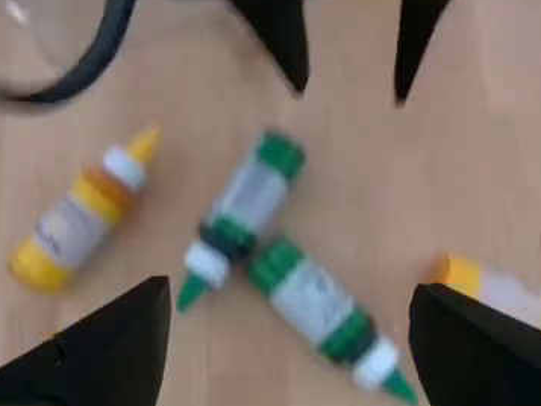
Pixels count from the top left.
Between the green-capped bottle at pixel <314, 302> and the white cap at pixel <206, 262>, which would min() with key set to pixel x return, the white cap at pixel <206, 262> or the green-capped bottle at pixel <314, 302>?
the white cap

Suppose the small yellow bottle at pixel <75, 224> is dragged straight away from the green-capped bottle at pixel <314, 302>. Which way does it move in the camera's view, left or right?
left

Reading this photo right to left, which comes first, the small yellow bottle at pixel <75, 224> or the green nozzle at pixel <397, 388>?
the green nozzle

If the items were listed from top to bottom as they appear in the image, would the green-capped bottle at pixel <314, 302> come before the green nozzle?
yes

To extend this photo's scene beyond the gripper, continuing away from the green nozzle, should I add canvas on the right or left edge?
left

